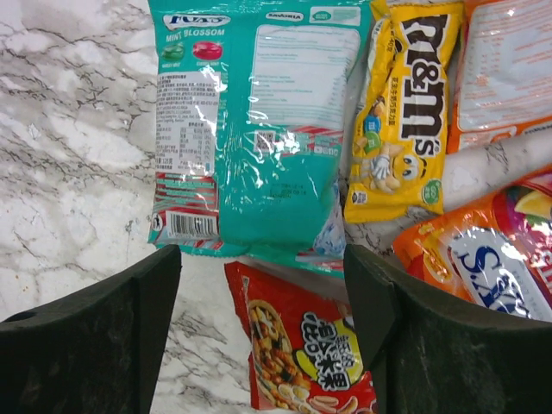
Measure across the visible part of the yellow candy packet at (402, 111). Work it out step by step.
Physical size ≈ 4.7 cm
Edge pixels: (364, 108), (447, 116)
Size in the image = √((447 − 364)² + (116 − 108)²) = 83 px
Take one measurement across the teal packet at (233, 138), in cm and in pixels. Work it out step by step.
Physical size ≈ 11.3 cm
Edge pixels: (156, 138), (342, 138)
Size in the image = 342 − 156 = 186 px
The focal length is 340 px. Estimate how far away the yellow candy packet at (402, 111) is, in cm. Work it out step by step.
Distance from the camera = focal length × physical size / size in the image = 340 × 4.7 / 83 = 19.3 cm
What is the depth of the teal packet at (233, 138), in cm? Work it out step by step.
Distance from the camera = focal length × physical size / size in the image = 340 × 11.3 / 186 = 20.7 cm
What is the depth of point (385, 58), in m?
0.19
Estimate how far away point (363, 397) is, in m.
0.19
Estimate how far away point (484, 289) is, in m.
0.20
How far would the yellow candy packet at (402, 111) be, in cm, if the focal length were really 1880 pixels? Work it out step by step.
Distance from the camera = focal length × physical size / size in the image = 1880 × 4.7 / 83 = 106.5 cm
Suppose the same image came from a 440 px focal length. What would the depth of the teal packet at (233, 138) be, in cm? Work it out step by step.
Distance from the camera = focal length × physical size / size in the image = 440 × 11.3 / 186 = 26.7 cm
